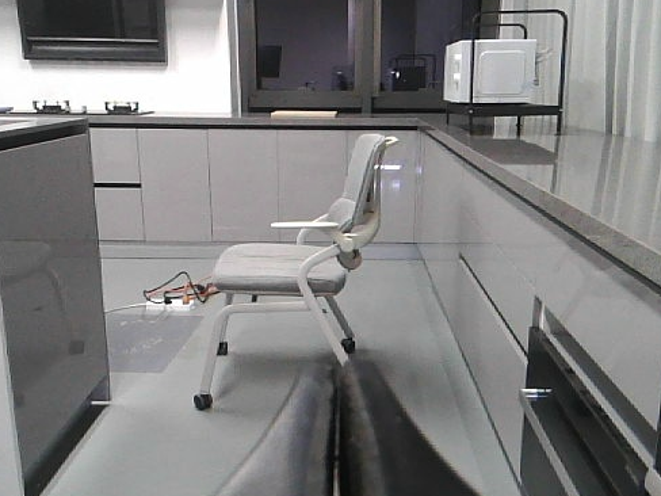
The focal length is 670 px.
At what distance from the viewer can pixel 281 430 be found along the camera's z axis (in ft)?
0.305

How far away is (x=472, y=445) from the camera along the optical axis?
1985 millimetres

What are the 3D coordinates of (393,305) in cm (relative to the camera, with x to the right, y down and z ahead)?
(30.4, 27.7, 321.3)

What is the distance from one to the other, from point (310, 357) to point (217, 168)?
5.786ft

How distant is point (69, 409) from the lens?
6.355 feet

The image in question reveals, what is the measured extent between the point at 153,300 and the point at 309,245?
43.96 inches

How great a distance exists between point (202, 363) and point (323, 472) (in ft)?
8.308

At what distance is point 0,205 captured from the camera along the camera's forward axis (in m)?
1.517

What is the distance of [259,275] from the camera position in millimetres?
2182

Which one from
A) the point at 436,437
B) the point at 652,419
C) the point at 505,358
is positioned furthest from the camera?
the point at 436,437

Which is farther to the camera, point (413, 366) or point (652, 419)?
point (413, 366)

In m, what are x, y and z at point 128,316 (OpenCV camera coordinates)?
(-0.918, 0.311, 3.063)

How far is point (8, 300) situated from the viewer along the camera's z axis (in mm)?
1555

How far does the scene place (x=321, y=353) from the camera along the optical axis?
8.601 ft

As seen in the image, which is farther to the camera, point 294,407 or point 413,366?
point 413,366

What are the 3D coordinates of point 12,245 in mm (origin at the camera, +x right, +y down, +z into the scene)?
(-735, -5, 1570)

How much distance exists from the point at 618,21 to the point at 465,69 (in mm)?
600

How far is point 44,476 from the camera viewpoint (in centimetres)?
176.6

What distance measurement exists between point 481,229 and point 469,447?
64.5 centimetres

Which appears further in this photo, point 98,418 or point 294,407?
point 98,418

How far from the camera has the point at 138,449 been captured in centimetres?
195.7

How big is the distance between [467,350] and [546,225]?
1.065 meters

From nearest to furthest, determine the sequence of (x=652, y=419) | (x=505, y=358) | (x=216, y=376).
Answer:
1. (x=652, y=419)
2. (x=505, y=358)
3. (x=216, y=376)
